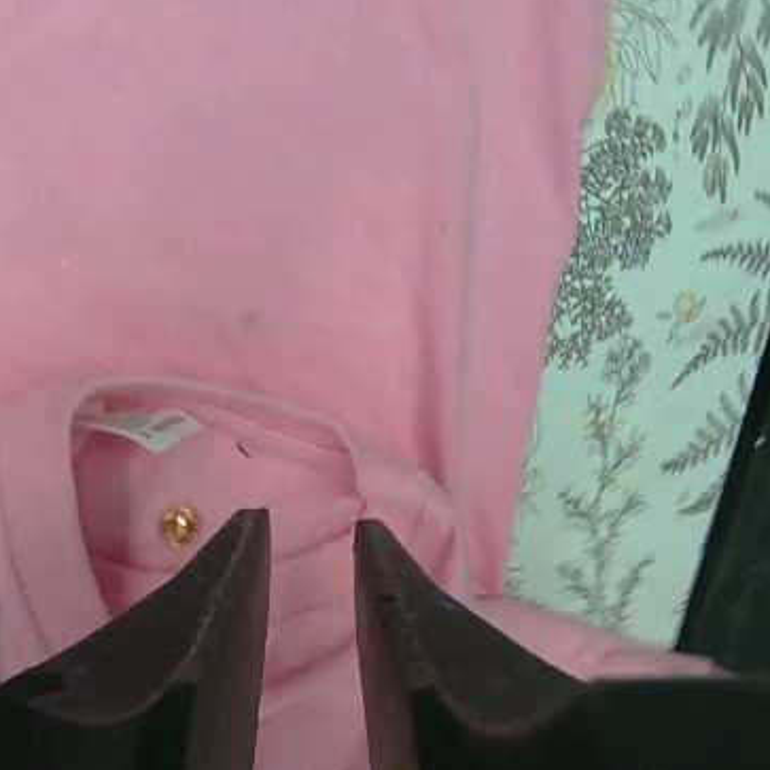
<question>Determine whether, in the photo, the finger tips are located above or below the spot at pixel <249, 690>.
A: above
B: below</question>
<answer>A</answer>
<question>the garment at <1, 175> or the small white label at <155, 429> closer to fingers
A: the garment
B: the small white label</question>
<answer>B</answer>
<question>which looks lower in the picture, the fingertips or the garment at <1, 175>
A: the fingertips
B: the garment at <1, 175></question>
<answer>A</answer>
